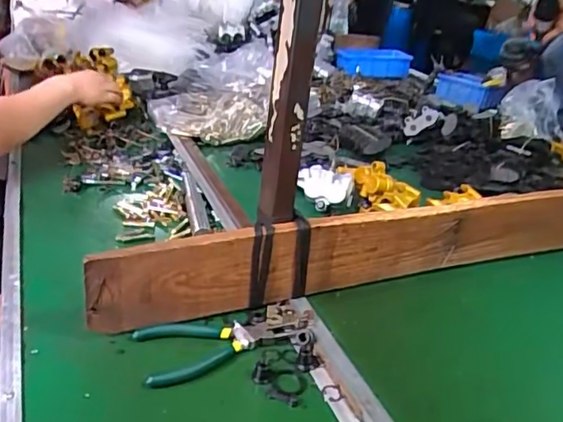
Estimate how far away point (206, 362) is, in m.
0.529
